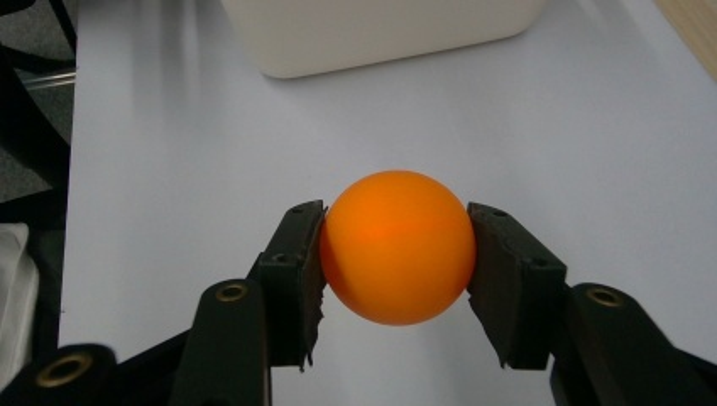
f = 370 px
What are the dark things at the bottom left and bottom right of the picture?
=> They are the black fingers of a gripper.
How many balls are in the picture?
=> There is one ball in the picture.
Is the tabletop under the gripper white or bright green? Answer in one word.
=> White
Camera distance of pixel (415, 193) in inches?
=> Approximately 3.1 inches.
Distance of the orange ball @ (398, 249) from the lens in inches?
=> Roughly 3.0 inches from the viewpoint.
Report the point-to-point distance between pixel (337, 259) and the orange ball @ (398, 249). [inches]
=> Approximately 0.6 inches.
